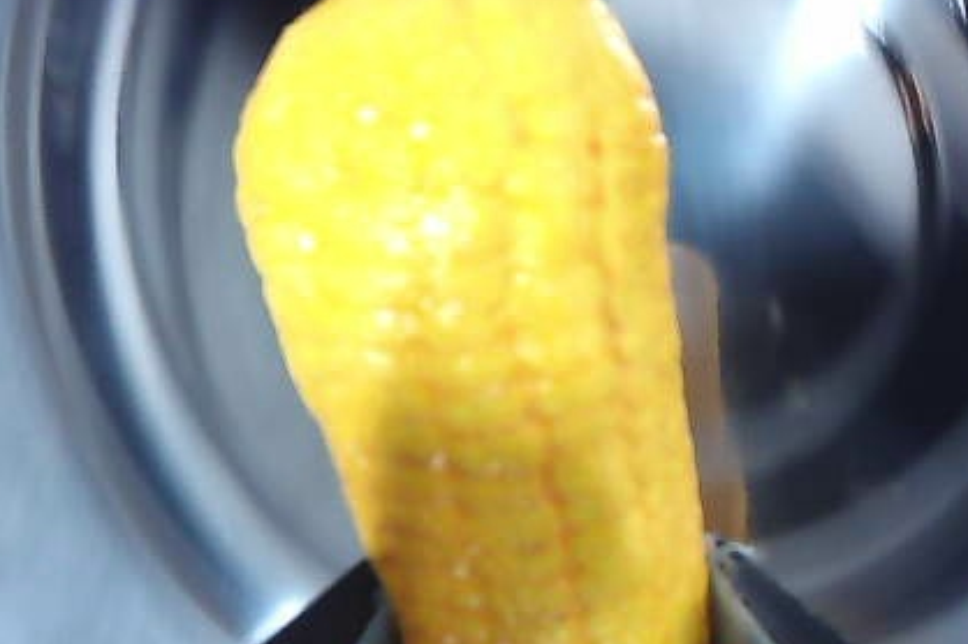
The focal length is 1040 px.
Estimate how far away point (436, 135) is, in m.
0.094
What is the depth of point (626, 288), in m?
0.103
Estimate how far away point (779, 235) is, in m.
0.277
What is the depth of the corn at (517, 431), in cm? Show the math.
Real size ≈ 3.8 cm
Edge pixels: (331, 452), (686, 413)
Size in the image = √((686 − 331)² + (452 − 413)²) = 357 px
Depth = focal length × real size / size in the image = 1040 × 3.8 / 357 = 11.1 cm
